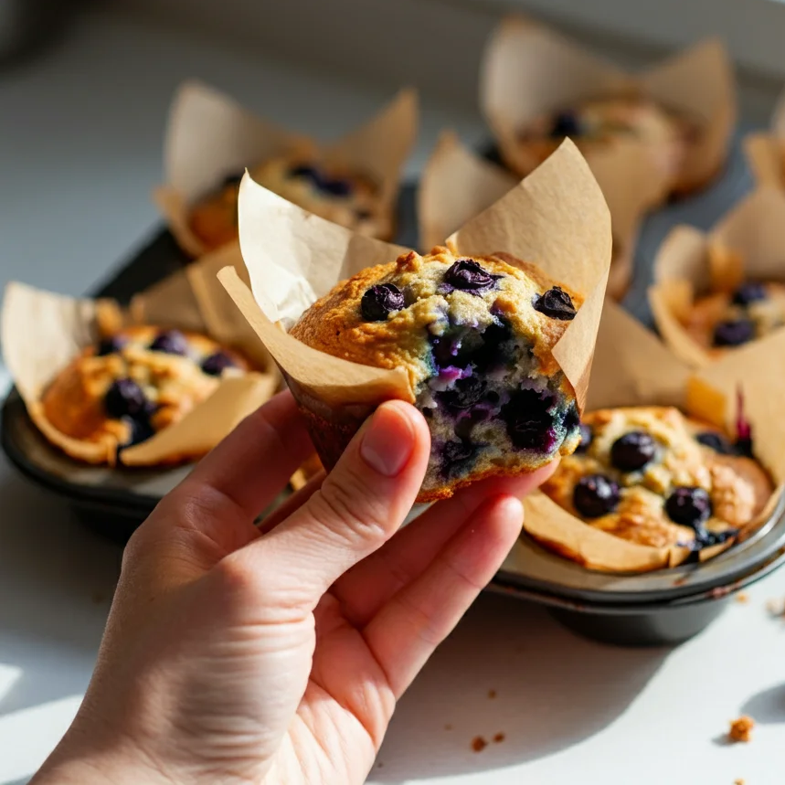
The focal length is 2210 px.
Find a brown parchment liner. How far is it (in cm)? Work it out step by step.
Pixel: (339, 252)
Opposite edges: (251, 323), (609, 233)
Size in the image = √((609 - 251)² + (323 - 233)²) = 369 px
Actual size ≈ 9.0 cm
Depth = focal length × actual size / size in the image = 2210 × 9.0 / 369 = 53.9 cm
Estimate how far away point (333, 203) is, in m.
0.707
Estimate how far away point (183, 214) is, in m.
0.712
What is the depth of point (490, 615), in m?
0.599
